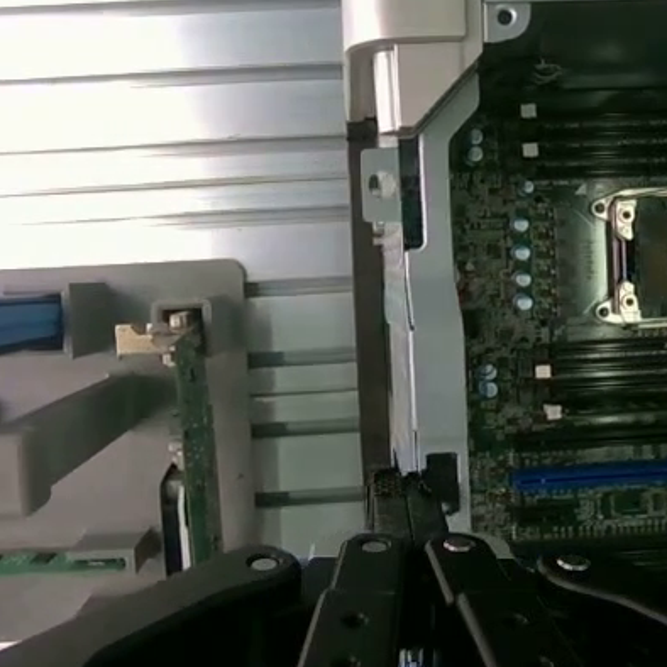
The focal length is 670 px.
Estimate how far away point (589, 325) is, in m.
0.360
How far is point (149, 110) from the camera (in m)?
0.369
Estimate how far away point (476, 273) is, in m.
0.357
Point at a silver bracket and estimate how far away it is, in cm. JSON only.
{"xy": [380, 165], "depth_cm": 22.0}
